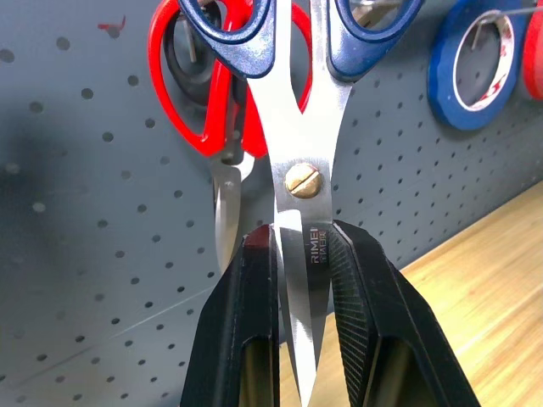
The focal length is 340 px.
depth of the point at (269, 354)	6.2 cm
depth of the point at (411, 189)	32.3 cm
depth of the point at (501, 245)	33.9 cm
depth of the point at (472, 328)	27.5 cm
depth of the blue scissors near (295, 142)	9.2 cm
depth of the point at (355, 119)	25.7 cm
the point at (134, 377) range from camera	26.8 cm
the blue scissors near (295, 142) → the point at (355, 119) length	18.2 cm
